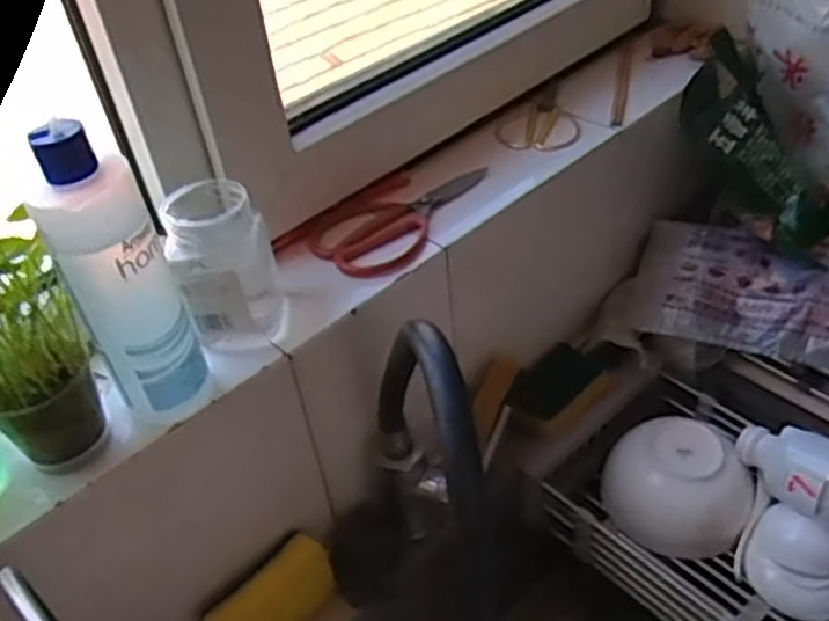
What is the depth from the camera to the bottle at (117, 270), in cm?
51.0
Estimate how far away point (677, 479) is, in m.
0.793
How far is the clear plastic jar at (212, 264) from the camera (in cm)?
60.7
